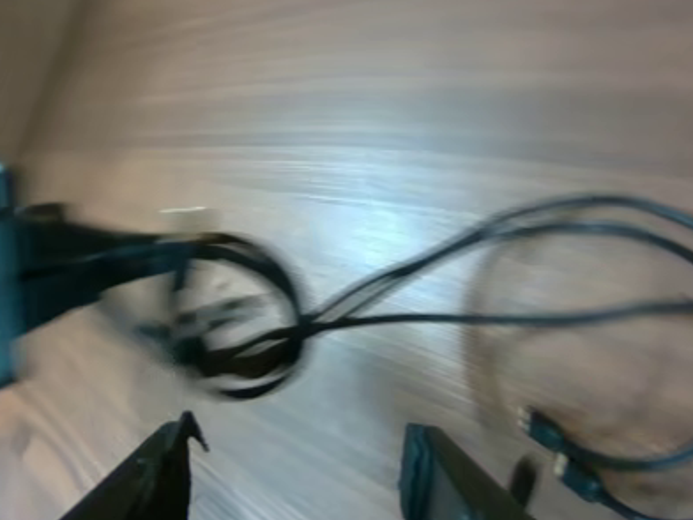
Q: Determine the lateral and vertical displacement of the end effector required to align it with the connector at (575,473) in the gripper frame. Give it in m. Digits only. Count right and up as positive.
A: [0.145, -0.169]
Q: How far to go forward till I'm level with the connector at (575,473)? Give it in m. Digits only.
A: 0.156
